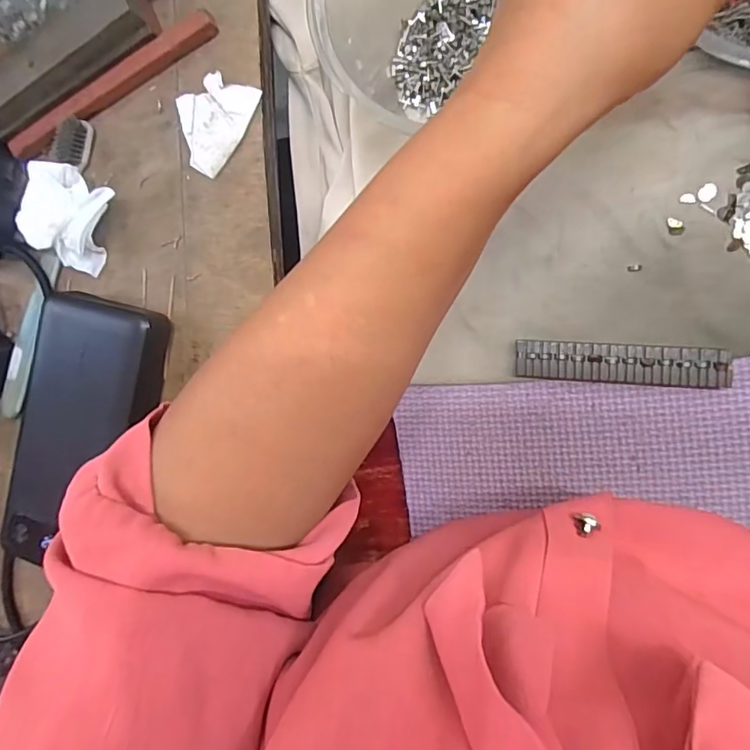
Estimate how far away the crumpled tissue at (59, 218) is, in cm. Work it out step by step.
Opposite edges: (77, 169), (58, 259)
Actual size: about 5.4 cm
Apparent size = sqrt((77 - 58)^2 + (259 - 169)^2) = 92 px
Focal length: about 520 px
Depth = focal length * actual size / apparent size = 520 * 5.4 / 92 = 30.5 cm
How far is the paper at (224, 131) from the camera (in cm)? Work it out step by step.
Opposite edges: (248, 85), (205, 176)
Actual size: about 5.6 cm
Apparent size = sqrt((248 - 205)^2 + (176 - 85)^2) = 101 px
Depth = focal length * actual size / apparent size = 520 * 5.6 / 101 = 28.8 cm
